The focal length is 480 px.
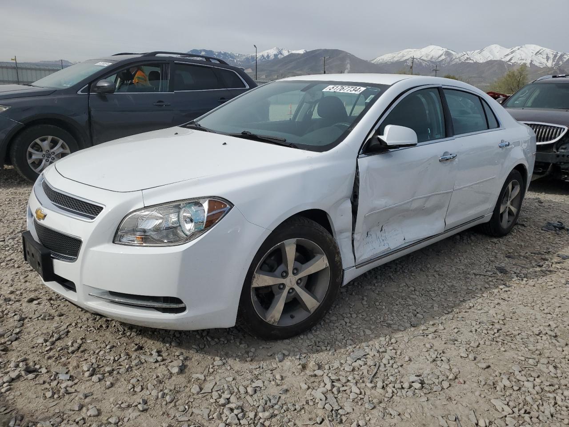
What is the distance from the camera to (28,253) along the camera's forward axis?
9.55 ft

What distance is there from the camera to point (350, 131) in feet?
10.8

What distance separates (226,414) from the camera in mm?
2373

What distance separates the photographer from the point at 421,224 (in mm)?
3830

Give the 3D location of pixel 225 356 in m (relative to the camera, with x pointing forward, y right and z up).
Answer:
(2.83, -0.35, -0.84)

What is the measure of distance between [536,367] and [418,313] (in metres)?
0.83

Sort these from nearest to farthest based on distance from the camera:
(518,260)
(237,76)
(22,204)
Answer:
1. (518,260)
2. (22,204)
3. (237,76)

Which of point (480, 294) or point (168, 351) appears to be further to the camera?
point (480, 294)

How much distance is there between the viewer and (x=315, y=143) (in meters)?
3.23

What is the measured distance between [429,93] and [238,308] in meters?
2.45

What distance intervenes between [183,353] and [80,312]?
86 cm

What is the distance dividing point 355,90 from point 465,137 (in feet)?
3.87

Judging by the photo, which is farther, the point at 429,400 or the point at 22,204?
the point at 22,204

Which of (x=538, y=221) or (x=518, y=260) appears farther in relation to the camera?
(x=538, y=221)

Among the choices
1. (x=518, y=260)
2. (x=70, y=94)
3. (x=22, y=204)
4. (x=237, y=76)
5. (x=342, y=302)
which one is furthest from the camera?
(x=237, y=76)

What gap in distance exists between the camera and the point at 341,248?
10.4 ft

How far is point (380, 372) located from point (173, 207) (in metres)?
1.51

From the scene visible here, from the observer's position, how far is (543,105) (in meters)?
8.44

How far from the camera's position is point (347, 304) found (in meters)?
3.55

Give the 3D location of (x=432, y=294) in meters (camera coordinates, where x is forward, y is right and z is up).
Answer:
(3.81, 1.18, -0.64)

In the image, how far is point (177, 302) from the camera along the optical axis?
2529 millimetres

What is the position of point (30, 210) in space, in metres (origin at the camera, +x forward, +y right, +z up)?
(3.05, -1.62, 0.02)

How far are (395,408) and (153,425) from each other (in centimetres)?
122
